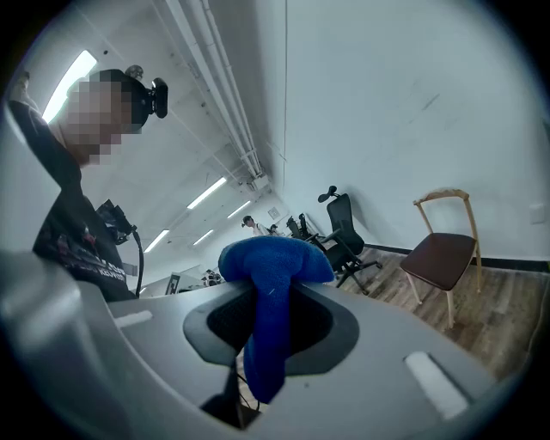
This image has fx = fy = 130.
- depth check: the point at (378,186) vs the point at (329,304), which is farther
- the point at (378,186)
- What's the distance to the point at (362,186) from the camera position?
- about 119.4 centimetres
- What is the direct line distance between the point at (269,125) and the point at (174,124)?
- about 188.4 centimetres
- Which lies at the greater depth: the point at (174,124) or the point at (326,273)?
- the point at (174,124)
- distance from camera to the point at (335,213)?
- about 164.4 centimetres
